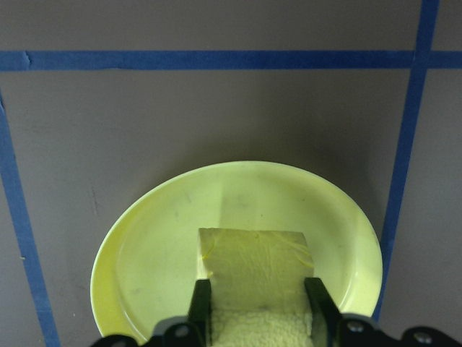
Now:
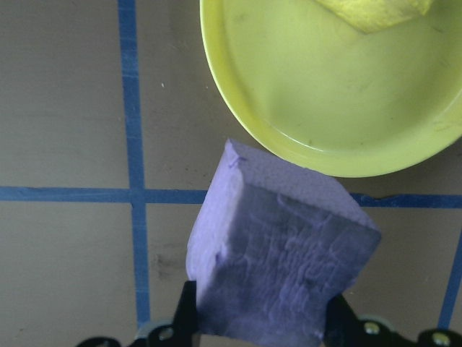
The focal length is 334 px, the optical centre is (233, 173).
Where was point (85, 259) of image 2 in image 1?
out of view
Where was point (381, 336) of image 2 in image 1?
on the gripper
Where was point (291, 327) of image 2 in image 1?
out of view
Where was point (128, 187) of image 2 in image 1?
out of view
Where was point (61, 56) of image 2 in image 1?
out of view
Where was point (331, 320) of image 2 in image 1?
on the gripper
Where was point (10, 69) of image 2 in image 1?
out of view
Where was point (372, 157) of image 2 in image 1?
out of view
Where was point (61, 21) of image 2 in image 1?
out of view
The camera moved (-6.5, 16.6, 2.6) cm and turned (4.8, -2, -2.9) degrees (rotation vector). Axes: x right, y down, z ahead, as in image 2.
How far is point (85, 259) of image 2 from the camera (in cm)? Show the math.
Same point in image 1: out of view, so can't triangulate
Estimated depth ≈ 23.8 cm
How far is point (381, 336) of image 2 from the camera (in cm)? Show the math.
Same point in image 1: it moves with the camera, so can't triangulate
Estimated depth ≈ 10.6 cm
